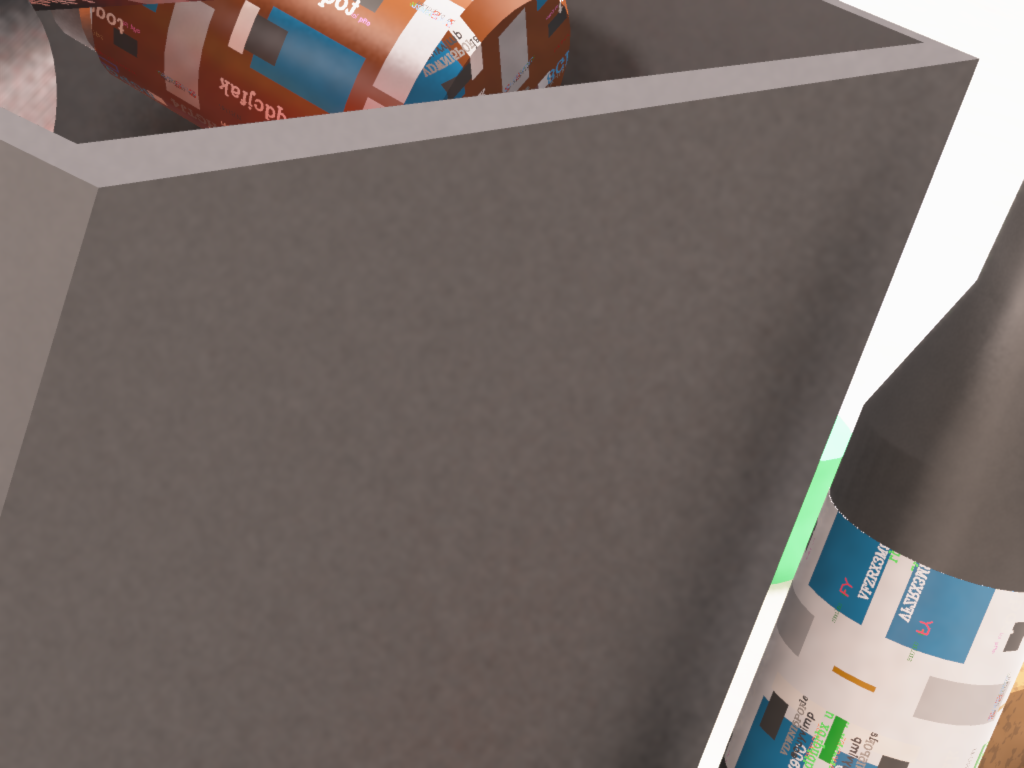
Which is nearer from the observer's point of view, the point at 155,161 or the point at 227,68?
the point at 155,161

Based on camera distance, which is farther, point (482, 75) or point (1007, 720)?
point (1007, 720)

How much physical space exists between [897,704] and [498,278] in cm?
22.9

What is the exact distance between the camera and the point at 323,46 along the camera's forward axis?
656 millimetres

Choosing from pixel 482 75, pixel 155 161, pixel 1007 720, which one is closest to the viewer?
pixel 155 161

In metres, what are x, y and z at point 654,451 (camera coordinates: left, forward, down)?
(-0.031, 0.594, 0.015)

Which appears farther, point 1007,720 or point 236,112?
point 1007,720

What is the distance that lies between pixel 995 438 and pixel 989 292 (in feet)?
0.116

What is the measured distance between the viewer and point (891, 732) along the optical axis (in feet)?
2.158

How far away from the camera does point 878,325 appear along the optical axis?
4.357 ft

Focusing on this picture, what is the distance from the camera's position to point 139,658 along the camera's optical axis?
0.409 m

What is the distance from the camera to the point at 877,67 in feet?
2.062

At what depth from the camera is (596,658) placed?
0.624 metres

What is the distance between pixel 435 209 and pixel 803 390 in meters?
0.266

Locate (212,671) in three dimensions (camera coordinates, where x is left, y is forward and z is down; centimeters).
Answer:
(4.8, 43.5, 4.6)

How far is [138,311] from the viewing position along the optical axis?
14.26 inches

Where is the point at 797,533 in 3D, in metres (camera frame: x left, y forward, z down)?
(-0.098, 0.938, 0.051)

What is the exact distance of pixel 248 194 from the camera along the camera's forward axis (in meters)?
0.375

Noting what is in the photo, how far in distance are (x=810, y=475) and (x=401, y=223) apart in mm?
323

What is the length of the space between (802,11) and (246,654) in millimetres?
316

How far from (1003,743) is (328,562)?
39.6 centimetres

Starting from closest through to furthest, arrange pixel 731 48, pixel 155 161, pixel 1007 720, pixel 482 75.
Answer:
1. pixel 155 161
2. pixel 482 75
3. pixel 731 48
4. pixel 1007 720

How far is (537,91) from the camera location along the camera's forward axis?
479 millimetres
